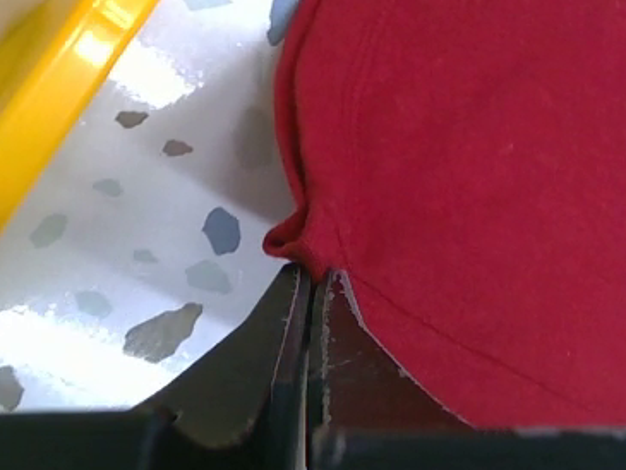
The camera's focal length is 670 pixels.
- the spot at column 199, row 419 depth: 7.3 centimeters.
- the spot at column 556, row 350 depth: 27.4 centimeters.
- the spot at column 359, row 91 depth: 21.9 centimeters.
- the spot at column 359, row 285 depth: 23.8 centimeters.
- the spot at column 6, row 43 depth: 16.5 centimeters.
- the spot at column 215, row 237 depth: 21.6 centimeters.
